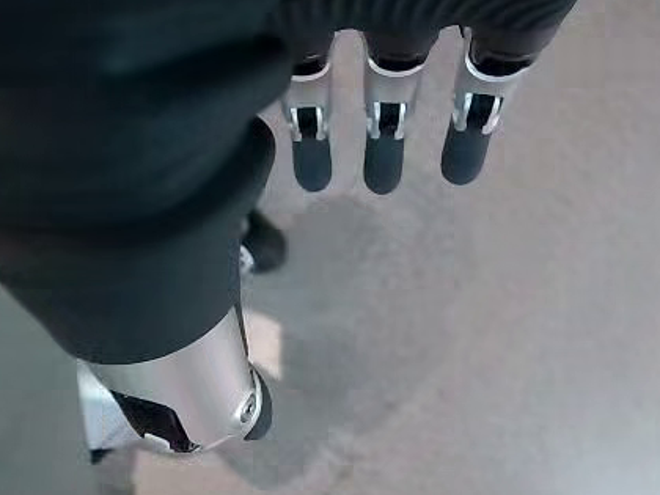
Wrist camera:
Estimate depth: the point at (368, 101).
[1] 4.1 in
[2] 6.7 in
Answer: [2]
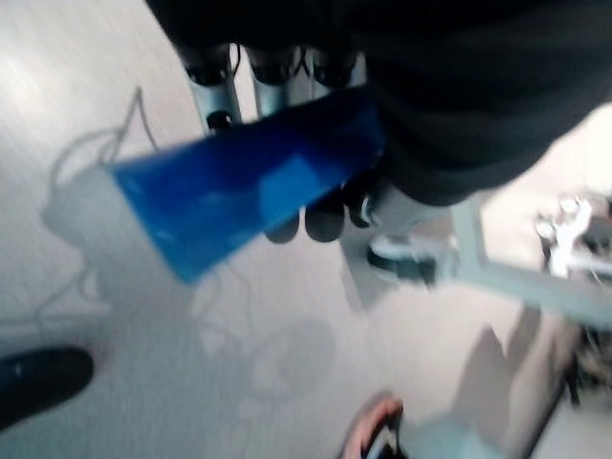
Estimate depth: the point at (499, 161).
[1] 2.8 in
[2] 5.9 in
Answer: [1]
